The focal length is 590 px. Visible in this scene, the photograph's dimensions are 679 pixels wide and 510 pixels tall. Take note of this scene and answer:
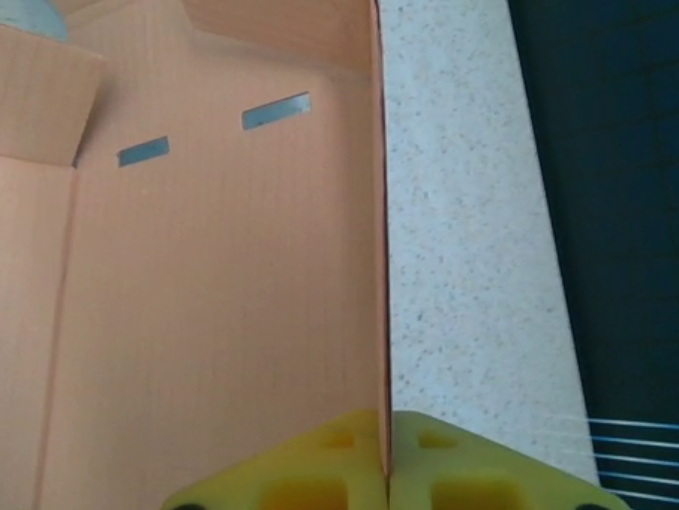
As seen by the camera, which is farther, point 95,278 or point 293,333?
point 95,278

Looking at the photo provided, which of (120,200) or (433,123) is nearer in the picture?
(120,200)

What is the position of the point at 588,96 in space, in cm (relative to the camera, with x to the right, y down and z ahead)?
(20.5, -13.0, 46.4)

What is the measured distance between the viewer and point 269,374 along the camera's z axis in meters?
0.131

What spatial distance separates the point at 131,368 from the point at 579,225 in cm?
44.0

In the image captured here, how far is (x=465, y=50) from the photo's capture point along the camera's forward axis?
0.397 m

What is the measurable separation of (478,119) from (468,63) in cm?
3.9

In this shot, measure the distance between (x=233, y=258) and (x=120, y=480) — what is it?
6.0cm

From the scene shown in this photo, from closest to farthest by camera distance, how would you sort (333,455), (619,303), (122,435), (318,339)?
(333,455), (318,339), (122,435), (619,303)

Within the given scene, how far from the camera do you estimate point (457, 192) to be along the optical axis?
37.3 cm

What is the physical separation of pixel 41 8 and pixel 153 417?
13.1 centimetres

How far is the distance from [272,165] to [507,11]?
39.5 cm

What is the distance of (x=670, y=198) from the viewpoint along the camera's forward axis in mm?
448

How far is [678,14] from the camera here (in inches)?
16.04

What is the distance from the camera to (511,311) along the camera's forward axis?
1.380ft

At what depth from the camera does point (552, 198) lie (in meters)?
0.507

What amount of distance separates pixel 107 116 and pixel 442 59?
0.848ft

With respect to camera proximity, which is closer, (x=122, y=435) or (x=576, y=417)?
(x=122, y=435)

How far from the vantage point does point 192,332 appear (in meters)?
0.143

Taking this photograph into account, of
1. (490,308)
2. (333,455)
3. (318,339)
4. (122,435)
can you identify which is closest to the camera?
(333,455)

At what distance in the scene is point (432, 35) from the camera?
14.34 inches

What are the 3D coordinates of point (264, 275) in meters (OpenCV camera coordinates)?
(-0.017, 0.004, 0.136)

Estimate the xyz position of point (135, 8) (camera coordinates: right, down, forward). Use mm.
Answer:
(-57, -70, 165)
